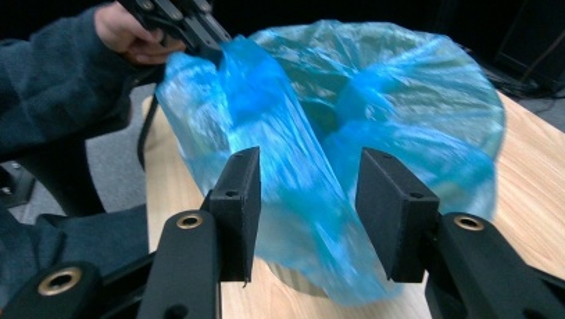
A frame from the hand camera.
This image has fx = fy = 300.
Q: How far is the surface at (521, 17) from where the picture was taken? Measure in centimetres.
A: 128.8 cm
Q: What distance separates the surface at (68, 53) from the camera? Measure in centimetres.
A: 32.6 cm
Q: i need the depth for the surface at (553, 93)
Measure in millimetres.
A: 1418 mm
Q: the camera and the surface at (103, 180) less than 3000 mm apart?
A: yep
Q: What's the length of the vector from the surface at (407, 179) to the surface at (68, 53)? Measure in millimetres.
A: 382 mm
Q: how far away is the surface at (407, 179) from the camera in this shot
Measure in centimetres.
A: 8.2 cm
